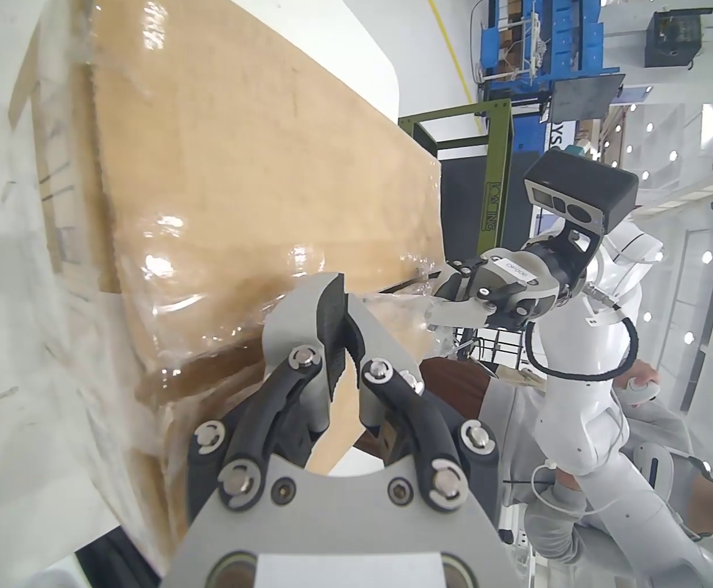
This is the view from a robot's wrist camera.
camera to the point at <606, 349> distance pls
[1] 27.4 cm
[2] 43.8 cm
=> [1] 27.4 cm
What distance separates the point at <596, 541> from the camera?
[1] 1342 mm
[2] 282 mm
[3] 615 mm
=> [3] 615 mm
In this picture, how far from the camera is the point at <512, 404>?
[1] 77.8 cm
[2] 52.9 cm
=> [1] 77.8 cm
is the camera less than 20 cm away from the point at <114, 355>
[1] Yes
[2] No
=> [1] Yes
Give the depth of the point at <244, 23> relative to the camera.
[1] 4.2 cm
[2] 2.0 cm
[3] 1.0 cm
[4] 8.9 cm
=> [4] 8.9 cm
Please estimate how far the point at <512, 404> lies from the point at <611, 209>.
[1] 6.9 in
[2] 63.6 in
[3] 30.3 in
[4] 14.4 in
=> [3] 30.3 in
